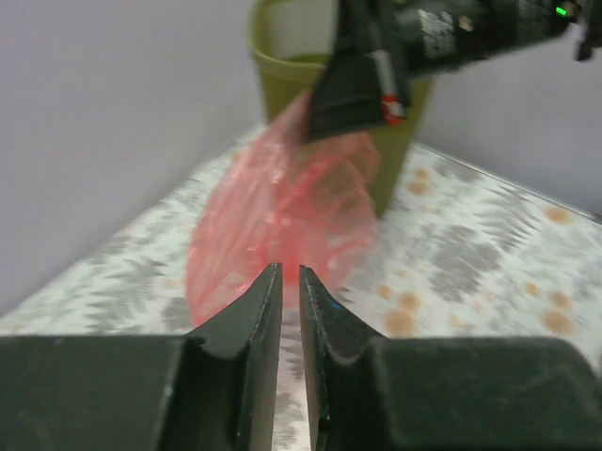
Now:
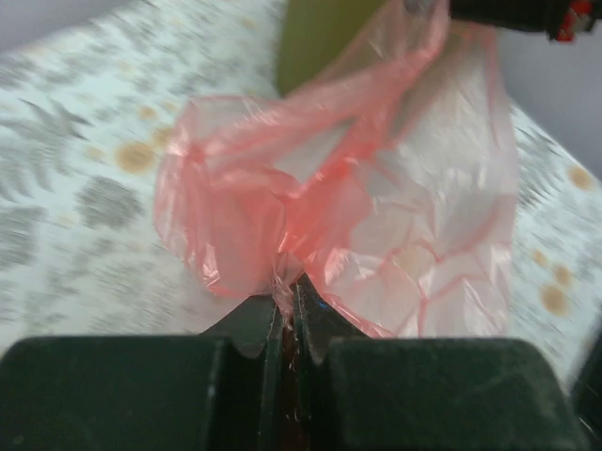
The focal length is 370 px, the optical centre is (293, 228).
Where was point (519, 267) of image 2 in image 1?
[513, 300]
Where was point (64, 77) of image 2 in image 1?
[148, 239]
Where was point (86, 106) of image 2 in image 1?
[162, 254]
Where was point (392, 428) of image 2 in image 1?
on the gripper
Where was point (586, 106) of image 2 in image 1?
[540, 158]
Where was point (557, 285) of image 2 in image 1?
[556, 309]
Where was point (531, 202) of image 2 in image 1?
[513, 244]
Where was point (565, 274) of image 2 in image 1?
[563, 299]
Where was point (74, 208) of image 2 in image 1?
[161, 321]
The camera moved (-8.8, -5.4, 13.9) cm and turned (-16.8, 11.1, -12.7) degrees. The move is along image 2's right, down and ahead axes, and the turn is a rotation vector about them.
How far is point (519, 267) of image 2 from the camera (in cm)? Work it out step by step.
Match in image 1: (513, 300)
Lens distortion: small
Corrected for the turn = (513, 300) rotated by (16.8, -11.1, 12.7) degrees = (414, 224)
Parallax in x = 414 - 519 = -105 px
Pixels from centre = 414 - 293 = 121 px
Depth = (focal length · move right - pixels from centre · move ahead) / parallax = (370 · (-8.8) - 121 · 13.9) / (-105) = (-3256 - 1681.9) / (-105) = -4937.9 / (-105) = 47.0 cm
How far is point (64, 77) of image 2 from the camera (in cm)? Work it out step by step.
Match in image 1: (148, 239)
Lens distortion: small
Corrected for the turn = (148, 239) rotated by (16.8, -11.1, 12.7) degrees = (61, 77)
Parallax in x = 61 - 64 = -3 px, too small to triangulate
Depth by eye ≈ 40.6 cm
